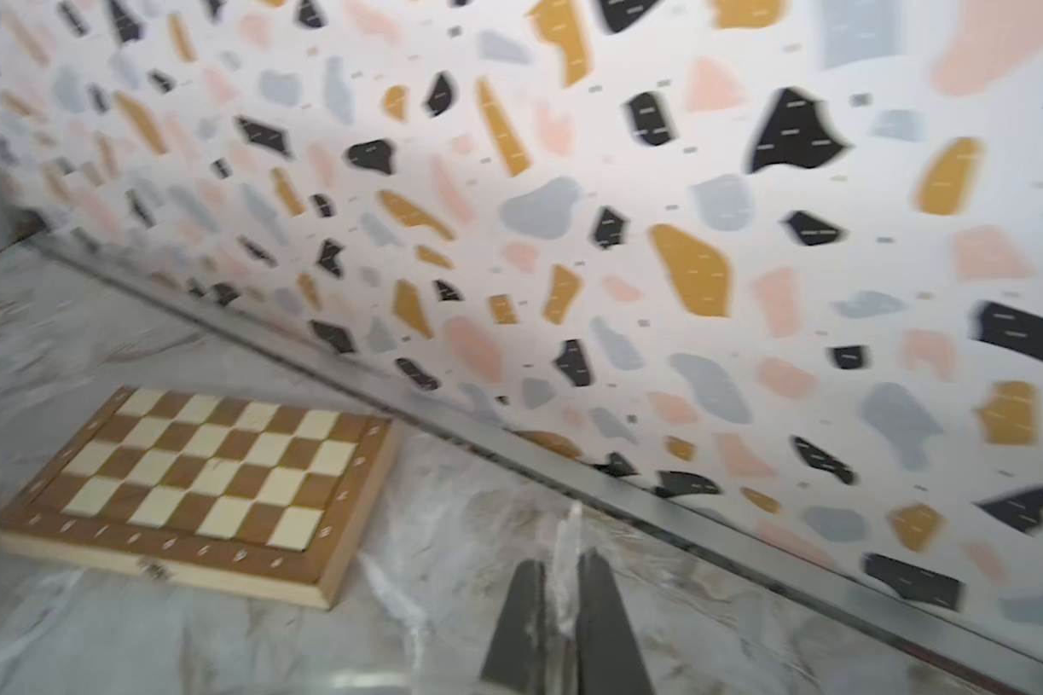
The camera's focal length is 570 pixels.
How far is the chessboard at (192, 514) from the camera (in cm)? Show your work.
True size ≈ 13.5 cm
Edges: (181, 582), (213, 394)
Size in pixels = √((213 - 181)² + (582 - 394)²) = 191 px
Depth = focal length × true size / size in pixels = 570 × 13.5 / 191 = 40.3 cm
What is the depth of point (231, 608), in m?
0.369
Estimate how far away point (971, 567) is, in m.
0.347
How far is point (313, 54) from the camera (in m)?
0.379
